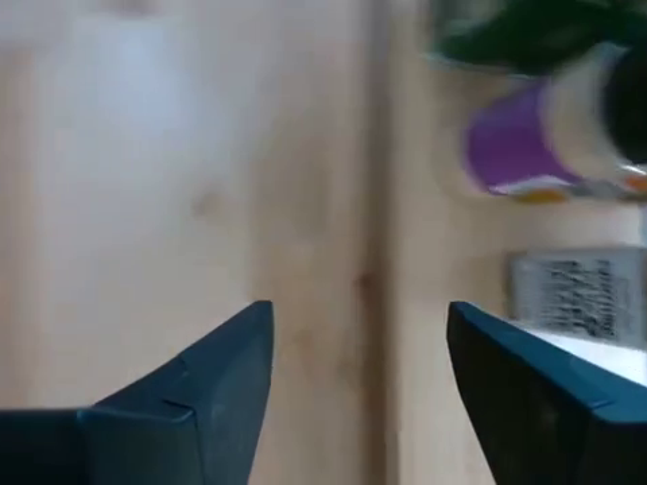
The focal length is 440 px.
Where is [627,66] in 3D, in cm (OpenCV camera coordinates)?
(9.9, -5.7, 14.2)

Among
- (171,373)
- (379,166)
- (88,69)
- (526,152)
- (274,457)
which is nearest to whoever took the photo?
(171,373)

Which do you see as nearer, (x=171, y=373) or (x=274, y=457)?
(x=171, y=373)

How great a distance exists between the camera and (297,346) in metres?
0.242

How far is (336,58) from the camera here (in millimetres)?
260

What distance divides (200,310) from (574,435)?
0.625ft

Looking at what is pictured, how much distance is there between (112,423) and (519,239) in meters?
0.250

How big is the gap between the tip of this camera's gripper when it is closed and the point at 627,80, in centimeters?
11.8

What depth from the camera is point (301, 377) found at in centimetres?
24.3

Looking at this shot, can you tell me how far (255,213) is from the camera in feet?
0.777

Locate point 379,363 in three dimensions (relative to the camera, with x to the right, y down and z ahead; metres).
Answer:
(0.034, 0.073, 0.262)

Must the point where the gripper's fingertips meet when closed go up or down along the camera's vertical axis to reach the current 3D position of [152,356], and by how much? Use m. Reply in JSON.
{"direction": "down", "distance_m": 0.037}

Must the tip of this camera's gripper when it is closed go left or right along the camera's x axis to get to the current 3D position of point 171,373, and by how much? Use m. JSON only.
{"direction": "left", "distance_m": 0.034}

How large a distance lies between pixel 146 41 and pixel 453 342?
8.21 inches

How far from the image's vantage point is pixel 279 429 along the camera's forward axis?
0.776 feet

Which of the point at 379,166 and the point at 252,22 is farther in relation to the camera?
the point at 379,166

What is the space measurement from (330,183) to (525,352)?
0.620ft

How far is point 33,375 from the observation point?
0.636 ft

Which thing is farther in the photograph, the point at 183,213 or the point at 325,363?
the point at 325,363

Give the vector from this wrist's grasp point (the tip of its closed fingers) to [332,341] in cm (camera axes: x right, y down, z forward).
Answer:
(-0.5, 3.8, 14.2)

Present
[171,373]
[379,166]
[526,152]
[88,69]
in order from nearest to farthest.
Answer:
[171,373]
[526,152]
[88,69]
[379,166]

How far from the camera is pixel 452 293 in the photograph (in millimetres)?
232

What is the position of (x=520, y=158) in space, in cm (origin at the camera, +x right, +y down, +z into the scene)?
(8.2, -3.5, 18.0)

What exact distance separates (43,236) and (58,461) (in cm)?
19.4

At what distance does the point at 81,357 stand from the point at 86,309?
0.023m

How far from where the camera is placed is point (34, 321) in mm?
195

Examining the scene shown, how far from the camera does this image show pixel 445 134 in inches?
8.73
